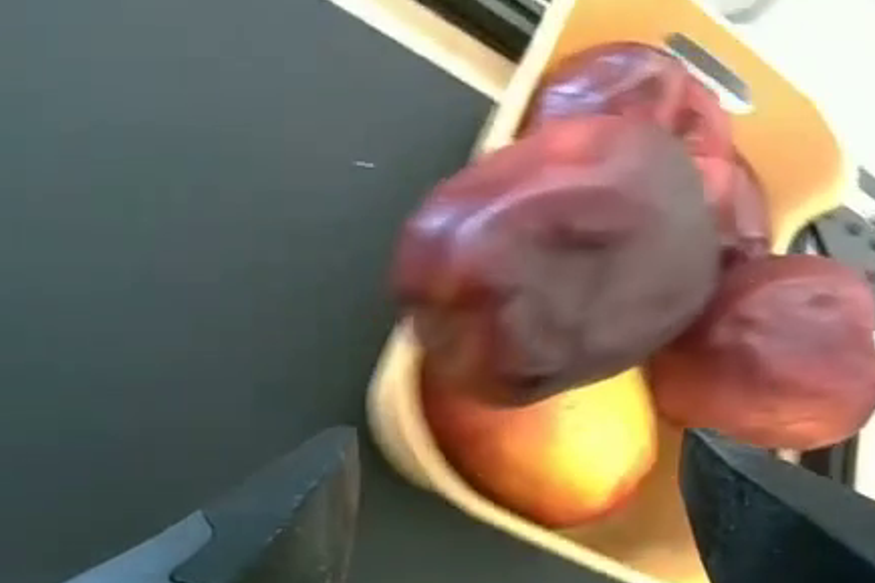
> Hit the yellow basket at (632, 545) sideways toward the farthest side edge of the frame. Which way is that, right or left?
Left.
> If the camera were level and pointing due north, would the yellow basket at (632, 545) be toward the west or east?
East.
